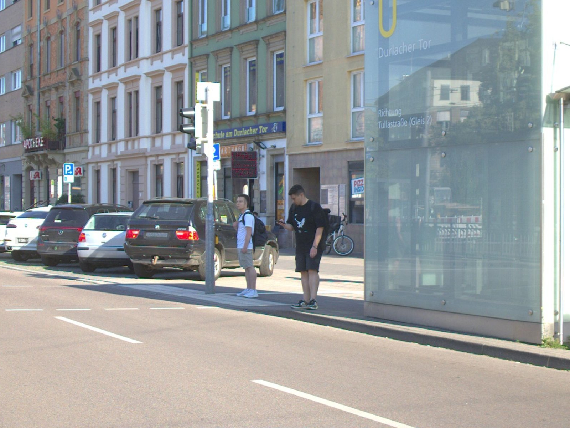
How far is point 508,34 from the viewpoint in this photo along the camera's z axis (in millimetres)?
13169

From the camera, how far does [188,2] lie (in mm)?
53013

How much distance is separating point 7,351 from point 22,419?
3.86 metres

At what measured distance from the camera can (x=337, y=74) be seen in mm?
40236

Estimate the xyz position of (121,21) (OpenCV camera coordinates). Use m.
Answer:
(-8.17, -9.57, 60.87)

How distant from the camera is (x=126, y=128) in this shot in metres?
61.0

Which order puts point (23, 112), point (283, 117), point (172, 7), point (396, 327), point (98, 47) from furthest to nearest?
point (23, 112) → point (98, 47) → point (172, 7) → point (283, 117) → point (396, 327)

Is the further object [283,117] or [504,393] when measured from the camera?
[283,117]

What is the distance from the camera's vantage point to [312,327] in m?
15.2

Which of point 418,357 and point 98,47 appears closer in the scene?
point 418,357

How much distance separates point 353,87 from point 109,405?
3083 centimetres

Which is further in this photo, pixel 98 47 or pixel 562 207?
pixel 98 47

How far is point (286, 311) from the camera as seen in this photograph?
16717 millimetres

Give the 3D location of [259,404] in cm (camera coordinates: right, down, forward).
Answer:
(-20, 144, 926)

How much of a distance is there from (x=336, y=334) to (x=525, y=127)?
3445 mm

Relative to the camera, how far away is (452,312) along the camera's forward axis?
1405cm

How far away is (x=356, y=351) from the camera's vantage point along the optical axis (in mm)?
12837

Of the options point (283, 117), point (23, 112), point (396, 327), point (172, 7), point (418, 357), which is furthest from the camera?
point (23, 112)

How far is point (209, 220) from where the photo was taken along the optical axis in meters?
25.3

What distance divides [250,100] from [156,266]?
21.4 meters

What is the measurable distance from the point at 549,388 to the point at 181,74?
44.1m

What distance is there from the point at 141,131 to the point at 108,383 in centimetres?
4856

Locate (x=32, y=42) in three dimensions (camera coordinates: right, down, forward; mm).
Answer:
(-15885, -10702, 76603)
